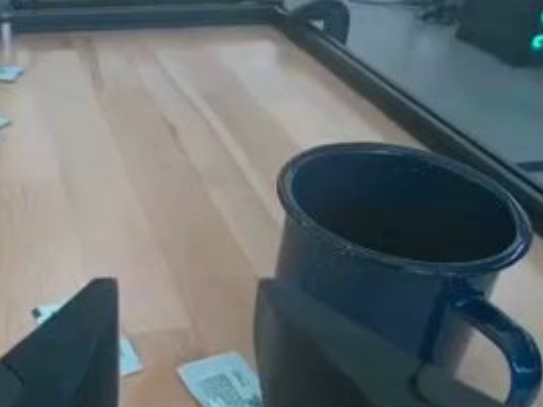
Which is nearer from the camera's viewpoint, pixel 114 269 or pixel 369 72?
pixel 114 269

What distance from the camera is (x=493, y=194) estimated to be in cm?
32.7

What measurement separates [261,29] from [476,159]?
1.160ft

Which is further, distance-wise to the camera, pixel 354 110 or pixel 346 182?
pixel 354 110

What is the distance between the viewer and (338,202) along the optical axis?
0.34m

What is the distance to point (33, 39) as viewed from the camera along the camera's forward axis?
0.68 meters

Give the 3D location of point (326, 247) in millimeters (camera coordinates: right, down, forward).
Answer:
(20, 18, 278)

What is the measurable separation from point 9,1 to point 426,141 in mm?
465

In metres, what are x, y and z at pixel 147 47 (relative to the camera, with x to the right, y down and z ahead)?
(-0.132, -0.165, 0.691)

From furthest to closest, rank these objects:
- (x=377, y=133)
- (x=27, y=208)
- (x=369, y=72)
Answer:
(x=369, y=72), (x=377, y=133), (x=27, y=208)

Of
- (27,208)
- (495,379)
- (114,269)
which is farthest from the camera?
(27,208)

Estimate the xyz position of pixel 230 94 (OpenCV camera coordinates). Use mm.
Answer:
(-39, -99, 609)

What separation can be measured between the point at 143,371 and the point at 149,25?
1.748 ft

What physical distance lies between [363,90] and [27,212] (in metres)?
0.35

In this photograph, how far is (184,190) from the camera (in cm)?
45.3

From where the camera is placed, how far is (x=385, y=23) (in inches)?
170.43

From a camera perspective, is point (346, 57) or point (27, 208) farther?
point (346, 57)

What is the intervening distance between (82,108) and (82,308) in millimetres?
484

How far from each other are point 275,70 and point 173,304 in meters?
0.38

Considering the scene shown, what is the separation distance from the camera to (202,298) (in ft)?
1.19

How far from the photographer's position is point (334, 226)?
35.0cm

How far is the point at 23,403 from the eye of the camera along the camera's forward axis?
0.202ft

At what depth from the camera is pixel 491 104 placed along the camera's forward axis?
3.41 metres
